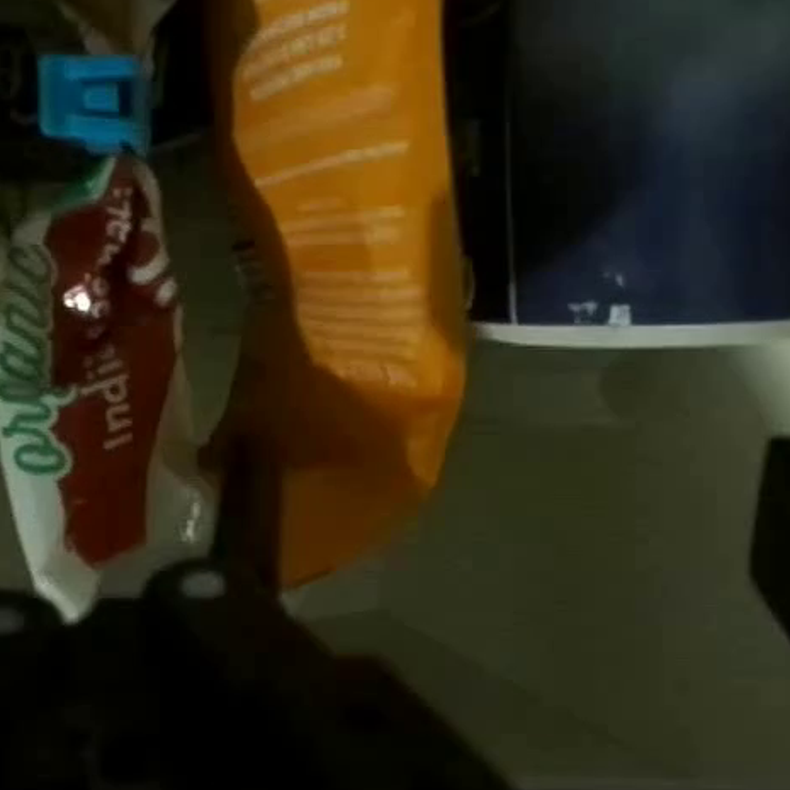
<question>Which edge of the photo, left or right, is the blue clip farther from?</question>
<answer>right</answer>
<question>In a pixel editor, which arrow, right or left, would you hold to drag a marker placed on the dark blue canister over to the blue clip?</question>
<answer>left</answer>
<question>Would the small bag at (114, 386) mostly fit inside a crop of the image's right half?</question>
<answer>no</answer>
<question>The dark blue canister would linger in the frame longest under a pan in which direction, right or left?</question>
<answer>right</answer>
